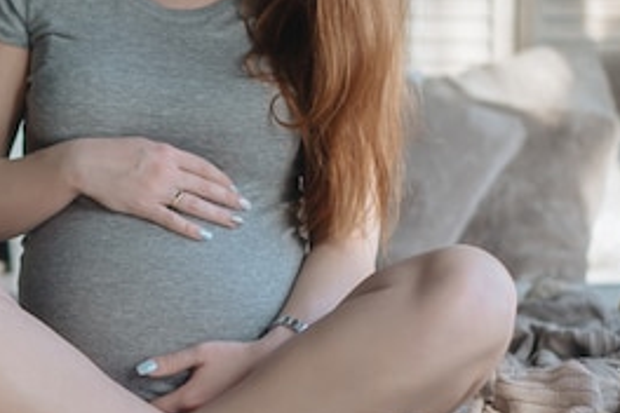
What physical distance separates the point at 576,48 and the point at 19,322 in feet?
7.37

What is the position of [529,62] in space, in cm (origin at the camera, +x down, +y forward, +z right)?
(-31, 361, 47)

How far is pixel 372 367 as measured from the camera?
1.72 metres

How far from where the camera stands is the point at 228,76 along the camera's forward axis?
198 centimetres

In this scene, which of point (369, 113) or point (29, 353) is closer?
point (29, 353)

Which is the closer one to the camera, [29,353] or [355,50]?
[29,353]

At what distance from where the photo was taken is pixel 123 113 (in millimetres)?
1935

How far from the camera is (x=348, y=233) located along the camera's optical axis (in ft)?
6.62

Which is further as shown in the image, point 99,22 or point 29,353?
point 99,22

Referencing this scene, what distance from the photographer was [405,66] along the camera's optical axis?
2.04 meters

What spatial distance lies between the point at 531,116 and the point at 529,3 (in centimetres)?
46

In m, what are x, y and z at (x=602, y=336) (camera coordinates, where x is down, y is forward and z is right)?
(0.18, 2.40, 0.41)

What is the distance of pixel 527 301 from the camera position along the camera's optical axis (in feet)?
8.92

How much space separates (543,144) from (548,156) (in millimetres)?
30

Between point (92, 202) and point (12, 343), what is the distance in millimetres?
290

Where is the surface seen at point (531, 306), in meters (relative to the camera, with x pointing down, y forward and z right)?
(0.16, 2.68, 0.35)

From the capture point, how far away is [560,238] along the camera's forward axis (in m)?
3.25

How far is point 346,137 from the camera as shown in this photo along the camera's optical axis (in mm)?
1972

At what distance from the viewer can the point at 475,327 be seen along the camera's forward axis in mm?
1724

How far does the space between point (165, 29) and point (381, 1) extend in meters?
0.26

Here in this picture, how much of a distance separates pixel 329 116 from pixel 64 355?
1.56 ft
